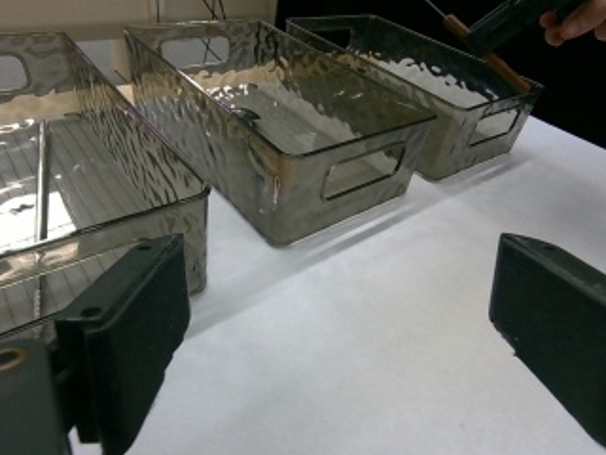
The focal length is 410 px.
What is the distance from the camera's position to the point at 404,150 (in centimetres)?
32.1

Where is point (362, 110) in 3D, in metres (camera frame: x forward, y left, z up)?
(0.383, -0.056, 0.109)

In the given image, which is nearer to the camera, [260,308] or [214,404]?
[214,404]

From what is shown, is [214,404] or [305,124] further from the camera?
[305,124]

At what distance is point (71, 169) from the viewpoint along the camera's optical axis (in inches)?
12.83

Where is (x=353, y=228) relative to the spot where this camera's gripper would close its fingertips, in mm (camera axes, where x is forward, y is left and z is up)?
(210, -28, 6)

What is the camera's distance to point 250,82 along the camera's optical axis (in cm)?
49.9

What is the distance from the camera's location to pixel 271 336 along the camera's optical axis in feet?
0.777

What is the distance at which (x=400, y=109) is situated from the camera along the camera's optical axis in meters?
0.348

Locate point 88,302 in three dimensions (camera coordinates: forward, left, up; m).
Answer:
(0.068, 0.036, -0.012)

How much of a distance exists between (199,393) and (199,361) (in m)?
0.018

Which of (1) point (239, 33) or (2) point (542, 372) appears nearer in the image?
(2) point (542, 372)

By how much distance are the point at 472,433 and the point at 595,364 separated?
0.166 meters

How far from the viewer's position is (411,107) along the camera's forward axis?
1.109 feet

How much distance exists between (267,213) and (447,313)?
0.137 metres

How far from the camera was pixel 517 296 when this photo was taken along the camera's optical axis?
8.8 centimetres

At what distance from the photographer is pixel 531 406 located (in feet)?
0.735

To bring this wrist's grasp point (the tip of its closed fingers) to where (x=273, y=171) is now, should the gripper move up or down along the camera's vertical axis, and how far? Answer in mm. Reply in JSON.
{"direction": "up", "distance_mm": 42}

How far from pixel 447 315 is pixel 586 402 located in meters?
0.202

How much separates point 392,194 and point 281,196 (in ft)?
0.423

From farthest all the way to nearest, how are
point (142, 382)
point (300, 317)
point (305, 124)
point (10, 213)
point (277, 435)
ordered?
point (305, 124) → point (10, 213) → point (300, 317) → point (277, 435) → point (142, 382)

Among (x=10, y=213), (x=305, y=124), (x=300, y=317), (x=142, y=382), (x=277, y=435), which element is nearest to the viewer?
(x=142, y=382)

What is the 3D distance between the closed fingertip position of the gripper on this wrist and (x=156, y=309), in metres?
0.053

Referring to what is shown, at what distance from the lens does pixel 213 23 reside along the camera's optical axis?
43.0 cm

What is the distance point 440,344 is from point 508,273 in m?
0.174

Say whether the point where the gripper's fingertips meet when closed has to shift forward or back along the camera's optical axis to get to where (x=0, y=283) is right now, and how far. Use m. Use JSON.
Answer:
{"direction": "forward", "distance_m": 0.053}

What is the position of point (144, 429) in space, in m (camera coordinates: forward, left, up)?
(0.189, 0.073, -0.093)
